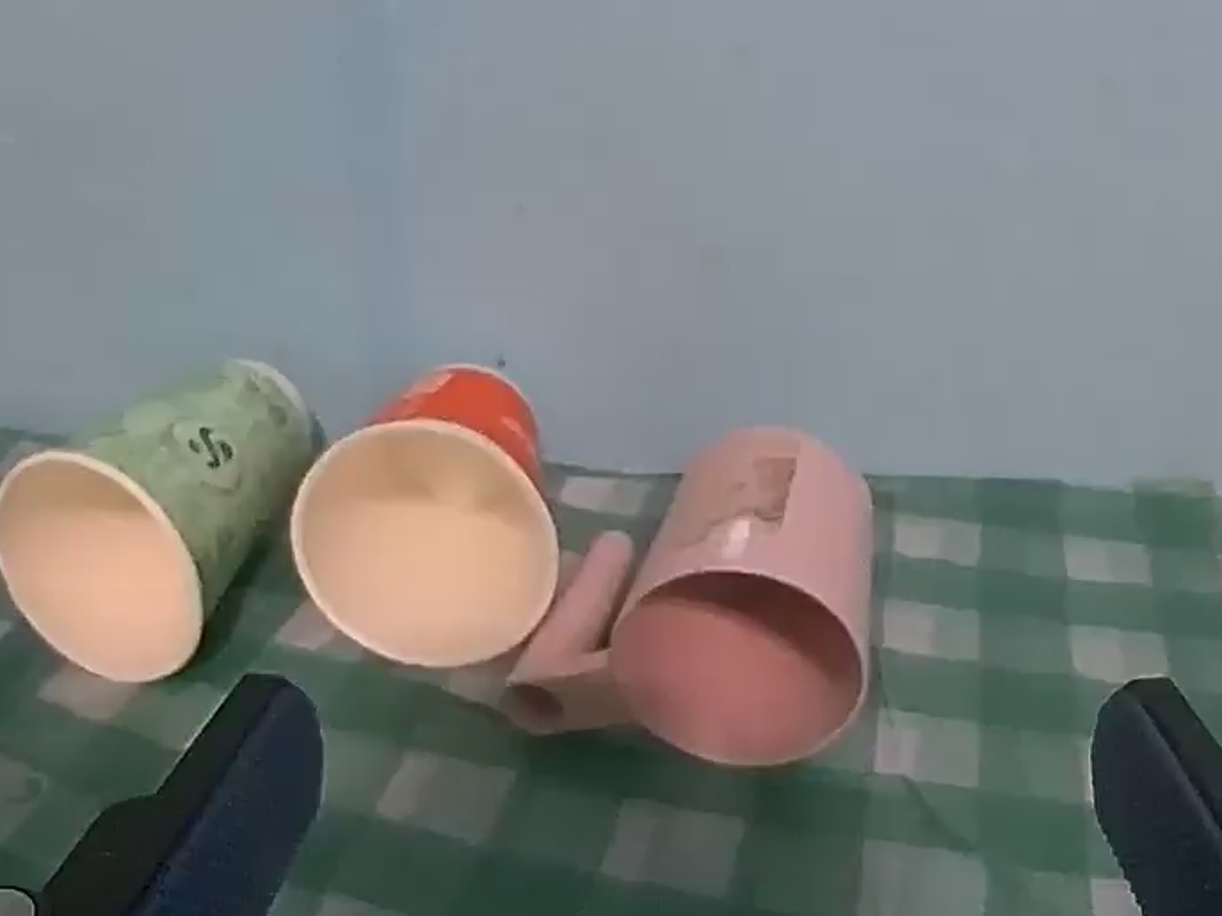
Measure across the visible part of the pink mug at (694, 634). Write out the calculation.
Physical size ≈ 10.1 cm
Opposite edges: (675, 747), (729, 433)
Size in pixels = √((729 - 675)² + (747 - 433)²) = 319 px
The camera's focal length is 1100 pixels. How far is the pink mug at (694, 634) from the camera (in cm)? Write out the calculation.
Depth = focal length · physical size / size in pixels = 1100 · 10.1 / 319 = 34.8 cm
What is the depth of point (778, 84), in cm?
38.8
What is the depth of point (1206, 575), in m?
0.40
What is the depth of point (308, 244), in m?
0.43
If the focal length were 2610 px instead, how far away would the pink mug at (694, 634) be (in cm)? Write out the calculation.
Depth = focal length · physical size / size in pixels = 2610 · 10.1 / 319 = 82.6 cm
